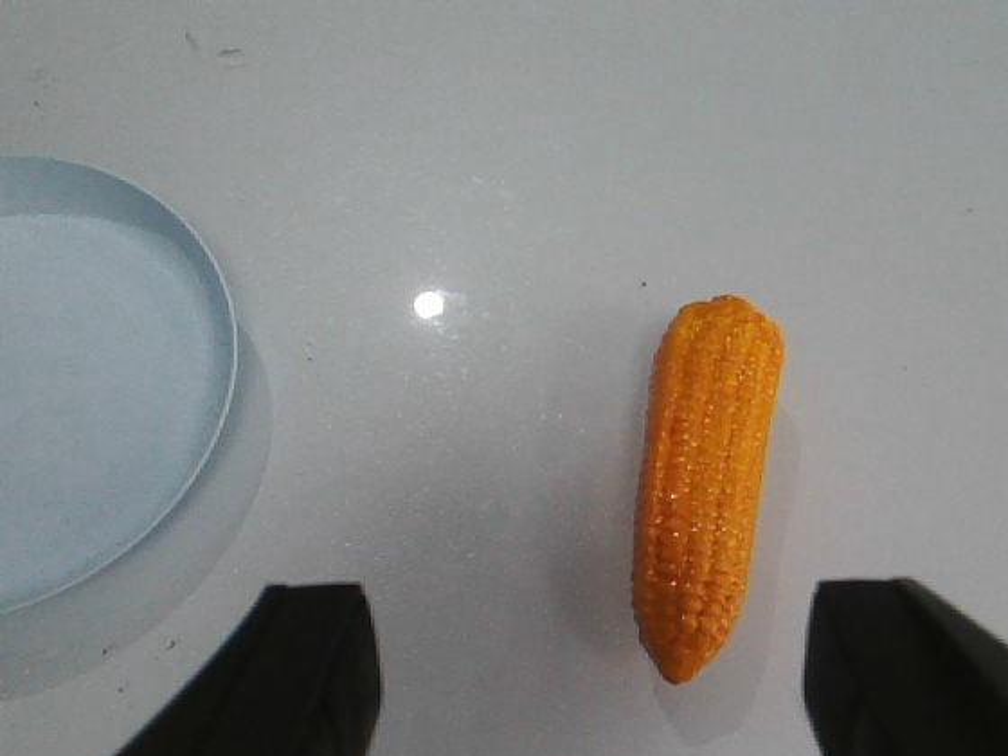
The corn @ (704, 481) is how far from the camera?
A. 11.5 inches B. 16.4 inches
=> A. 11.5 inches
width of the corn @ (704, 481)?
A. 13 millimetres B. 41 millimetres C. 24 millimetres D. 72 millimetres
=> B. 41 millimetres
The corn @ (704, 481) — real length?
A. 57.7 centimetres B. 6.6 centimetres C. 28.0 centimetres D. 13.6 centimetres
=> D. 13.6 centimetres
